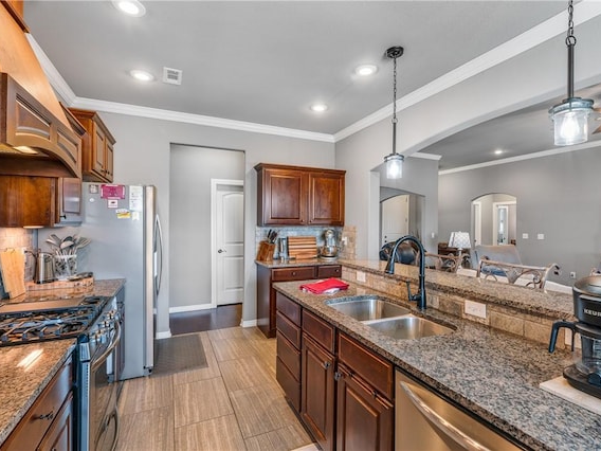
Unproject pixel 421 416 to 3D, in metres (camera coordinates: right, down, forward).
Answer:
(0.44, 0.69, 1.10)

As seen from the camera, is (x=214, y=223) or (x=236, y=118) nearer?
(x=236, y=118)

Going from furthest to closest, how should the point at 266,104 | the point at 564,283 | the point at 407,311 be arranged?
1. the point at 564,283
2. the point at 266,104
3. the point at 407,311

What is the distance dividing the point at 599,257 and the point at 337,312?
20.6 feet

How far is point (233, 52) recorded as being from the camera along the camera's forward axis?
2510mm

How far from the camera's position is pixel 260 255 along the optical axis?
4.28 meters

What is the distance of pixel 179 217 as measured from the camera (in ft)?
16.8

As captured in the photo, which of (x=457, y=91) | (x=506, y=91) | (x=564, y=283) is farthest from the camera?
(x=564, y=283)

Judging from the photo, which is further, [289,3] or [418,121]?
[418,121]

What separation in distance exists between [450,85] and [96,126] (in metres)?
3.25

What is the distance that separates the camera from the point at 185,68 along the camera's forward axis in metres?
2.78

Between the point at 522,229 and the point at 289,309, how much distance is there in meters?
6.74

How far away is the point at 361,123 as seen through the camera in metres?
4.11

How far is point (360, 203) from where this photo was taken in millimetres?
4273

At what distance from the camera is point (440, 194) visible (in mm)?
8994

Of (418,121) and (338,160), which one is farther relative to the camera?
(338,160)

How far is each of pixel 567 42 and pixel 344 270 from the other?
2.21m

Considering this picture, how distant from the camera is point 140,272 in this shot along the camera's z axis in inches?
116

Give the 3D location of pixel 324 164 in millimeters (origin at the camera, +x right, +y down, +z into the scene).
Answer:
(384, -955, 4825)

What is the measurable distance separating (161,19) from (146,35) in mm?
262

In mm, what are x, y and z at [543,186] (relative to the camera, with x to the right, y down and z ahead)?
(5140, -816, 6324)

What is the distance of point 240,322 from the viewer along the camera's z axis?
4.51 metres

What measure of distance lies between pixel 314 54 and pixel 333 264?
2.49m
